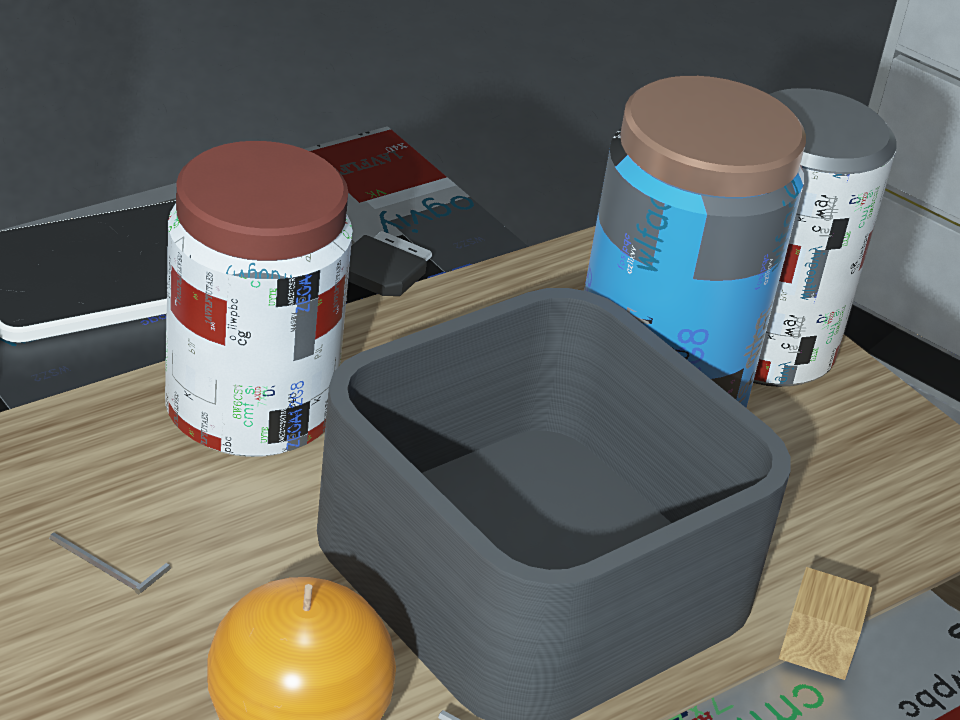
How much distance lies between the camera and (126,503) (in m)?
0.76

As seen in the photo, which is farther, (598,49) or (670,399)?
(598,49)

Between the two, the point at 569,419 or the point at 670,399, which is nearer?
the point at 670,399

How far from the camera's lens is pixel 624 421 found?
792 mm

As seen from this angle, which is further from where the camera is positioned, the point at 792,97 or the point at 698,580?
the point at 792,97

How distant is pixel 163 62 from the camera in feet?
8.48

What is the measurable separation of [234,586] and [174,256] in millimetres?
130

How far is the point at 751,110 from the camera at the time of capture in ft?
2.54

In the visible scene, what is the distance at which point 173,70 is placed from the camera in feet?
8.43

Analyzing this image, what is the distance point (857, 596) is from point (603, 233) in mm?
178

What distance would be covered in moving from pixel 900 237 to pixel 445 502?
3.830ft

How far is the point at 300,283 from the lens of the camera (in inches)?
29.12

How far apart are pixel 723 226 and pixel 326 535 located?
0.643 feet

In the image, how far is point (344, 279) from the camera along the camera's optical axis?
764mm

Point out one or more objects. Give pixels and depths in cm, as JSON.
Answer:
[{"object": "hex key", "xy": [108, 568], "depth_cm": 73.0}]

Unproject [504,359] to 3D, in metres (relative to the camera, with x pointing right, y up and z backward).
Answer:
(0.010, 0.000, -0.786)

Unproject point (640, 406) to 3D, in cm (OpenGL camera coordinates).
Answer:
(6.5, -1.9, -78.0)

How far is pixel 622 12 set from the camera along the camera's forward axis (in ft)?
9.36
